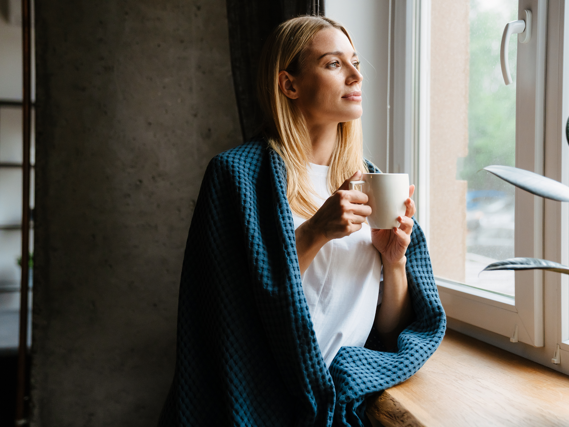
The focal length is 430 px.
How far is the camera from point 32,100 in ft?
12.0

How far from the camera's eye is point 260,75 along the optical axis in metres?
1.16

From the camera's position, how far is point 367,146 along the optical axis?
1477mm

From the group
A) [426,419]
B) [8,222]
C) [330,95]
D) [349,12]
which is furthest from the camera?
[8,222]

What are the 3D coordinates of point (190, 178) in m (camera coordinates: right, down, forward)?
(-0.41, -0.15, 1.87)

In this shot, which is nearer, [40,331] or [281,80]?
[281,80]

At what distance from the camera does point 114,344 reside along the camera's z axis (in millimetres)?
1801

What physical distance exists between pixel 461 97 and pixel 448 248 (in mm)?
432

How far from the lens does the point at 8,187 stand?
3.65 m

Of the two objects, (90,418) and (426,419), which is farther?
(90,418)

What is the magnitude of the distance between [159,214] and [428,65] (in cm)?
120

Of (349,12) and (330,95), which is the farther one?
(349,12)

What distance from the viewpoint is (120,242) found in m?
1.82

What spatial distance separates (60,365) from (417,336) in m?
1.50

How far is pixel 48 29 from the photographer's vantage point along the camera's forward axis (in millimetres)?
1731

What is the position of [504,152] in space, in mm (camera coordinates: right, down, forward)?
(526, -146, 1010)

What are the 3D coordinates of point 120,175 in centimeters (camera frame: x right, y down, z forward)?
(-68, -16, 181)

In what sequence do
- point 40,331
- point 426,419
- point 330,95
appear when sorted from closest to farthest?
point 426,419 < point 330,95 < point 40,331

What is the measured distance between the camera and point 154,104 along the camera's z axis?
182 cm

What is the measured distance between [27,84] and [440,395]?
71.6 inches

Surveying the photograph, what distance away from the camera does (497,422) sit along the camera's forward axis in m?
0.65

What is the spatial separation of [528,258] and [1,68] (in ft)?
13.7

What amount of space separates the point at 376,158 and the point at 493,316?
666 millimetres
